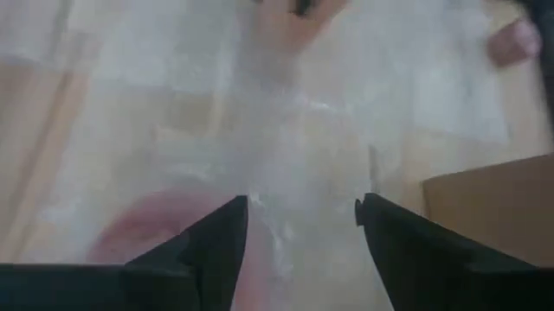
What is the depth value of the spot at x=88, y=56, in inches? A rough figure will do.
10
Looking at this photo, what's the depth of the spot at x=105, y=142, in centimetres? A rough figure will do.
23
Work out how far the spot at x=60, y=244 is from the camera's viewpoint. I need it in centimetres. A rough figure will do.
20
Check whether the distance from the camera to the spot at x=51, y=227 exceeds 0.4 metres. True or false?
False.
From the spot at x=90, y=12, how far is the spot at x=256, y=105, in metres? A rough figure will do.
0.17
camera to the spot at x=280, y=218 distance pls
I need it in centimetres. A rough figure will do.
27
